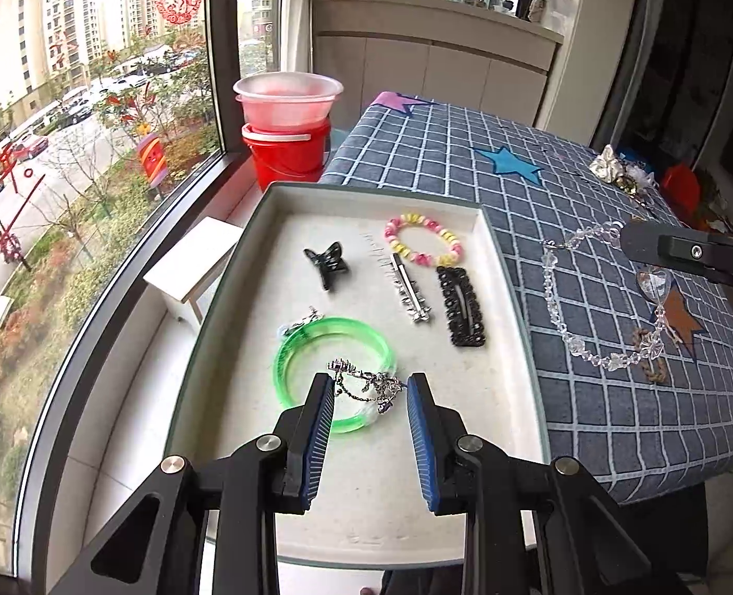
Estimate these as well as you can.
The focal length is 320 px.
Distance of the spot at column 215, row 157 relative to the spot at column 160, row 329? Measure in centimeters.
71.4 centimeters.
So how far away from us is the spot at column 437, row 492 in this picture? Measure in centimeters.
6.7 centimeters.
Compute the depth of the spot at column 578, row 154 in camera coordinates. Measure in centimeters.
56.2 centimeters.
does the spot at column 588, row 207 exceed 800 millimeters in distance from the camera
No.
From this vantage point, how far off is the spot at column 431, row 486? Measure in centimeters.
7.0 centimeters.
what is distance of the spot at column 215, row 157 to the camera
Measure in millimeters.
1112 millimeters.
